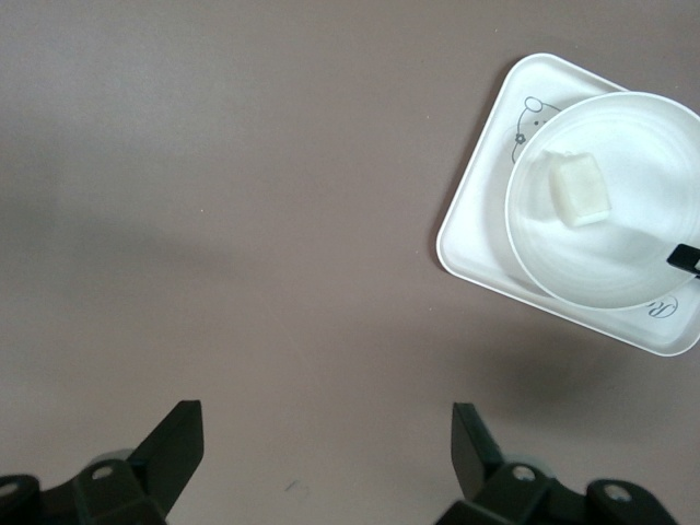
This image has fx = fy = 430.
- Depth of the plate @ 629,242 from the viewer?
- 430 mm
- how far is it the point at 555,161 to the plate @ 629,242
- 118 mm
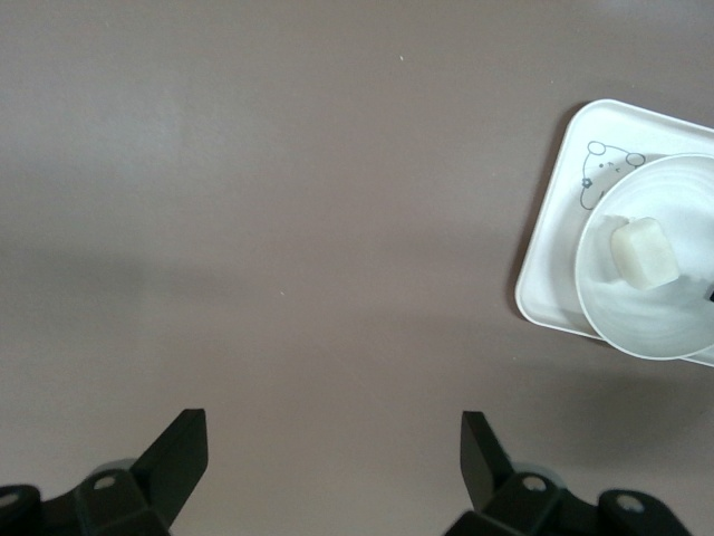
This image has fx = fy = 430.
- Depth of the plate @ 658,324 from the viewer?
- 447 mm
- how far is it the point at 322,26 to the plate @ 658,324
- 444 mm
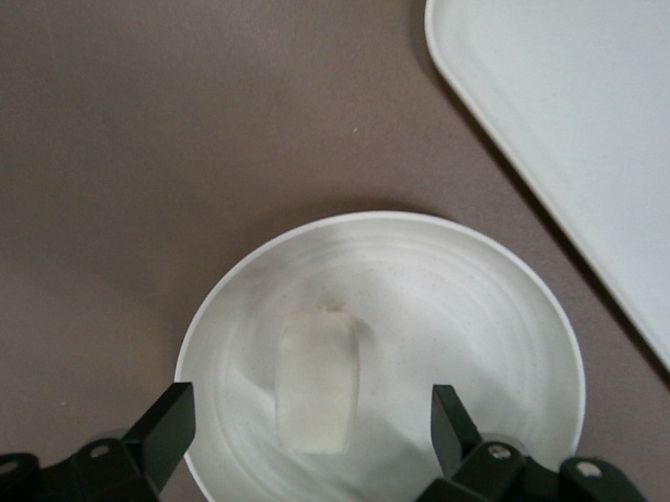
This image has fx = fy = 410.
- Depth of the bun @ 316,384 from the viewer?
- 192 mm
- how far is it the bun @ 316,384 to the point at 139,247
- 113 mm
